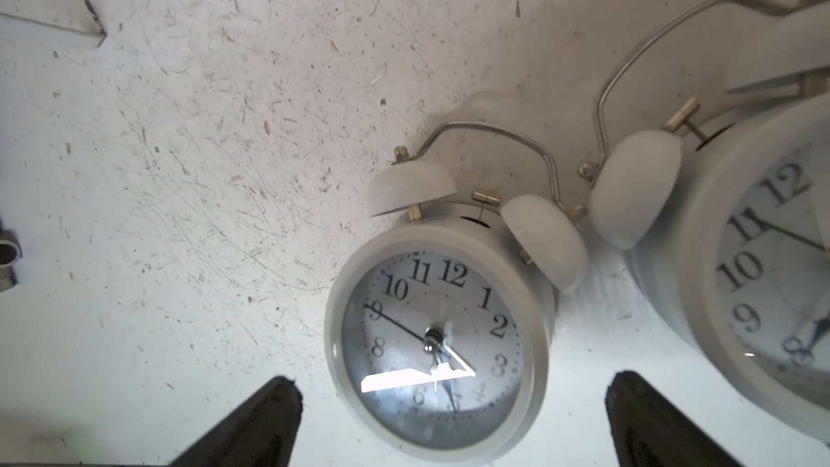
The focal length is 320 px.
left/right distance from the fingertips to the round bell clock located at <438, 332>
Give it in centimeters. Count right as positive. -0.4
please estimate depth for the round bell clock located at <438, 332>
Give it in centimeters. 11.8
